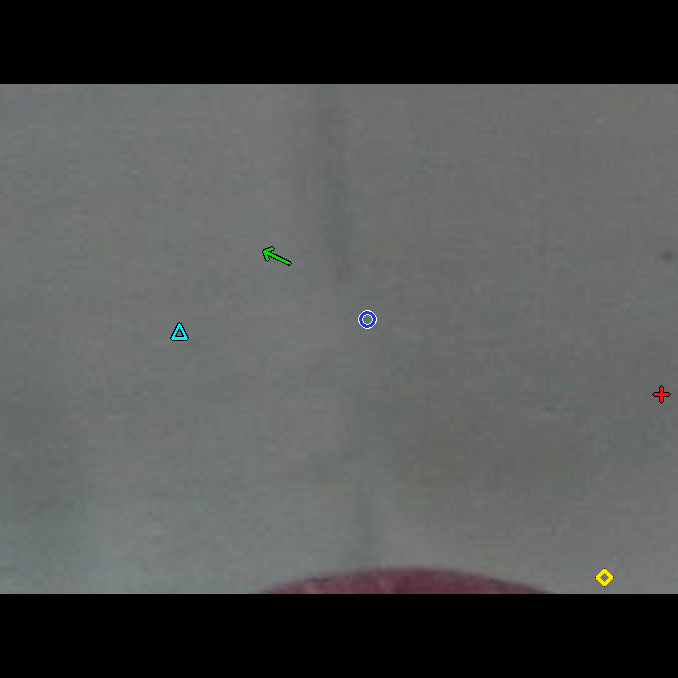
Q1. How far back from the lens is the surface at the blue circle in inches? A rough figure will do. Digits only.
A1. 9

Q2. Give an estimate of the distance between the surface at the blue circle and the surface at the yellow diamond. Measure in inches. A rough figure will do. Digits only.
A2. 3

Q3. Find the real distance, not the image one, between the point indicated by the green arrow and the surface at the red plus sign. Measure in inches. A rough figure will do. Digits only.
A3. 3

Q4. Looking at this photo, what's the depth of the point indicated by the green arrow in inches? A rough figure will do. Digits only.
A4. 9

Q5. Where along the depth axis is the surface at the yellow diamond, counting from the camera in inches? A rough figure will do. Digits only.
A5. 9

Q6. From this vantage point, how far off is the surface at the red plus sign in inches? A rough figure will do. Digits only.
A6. 9

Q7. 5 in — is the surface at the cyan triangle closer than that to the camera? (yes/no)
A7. No

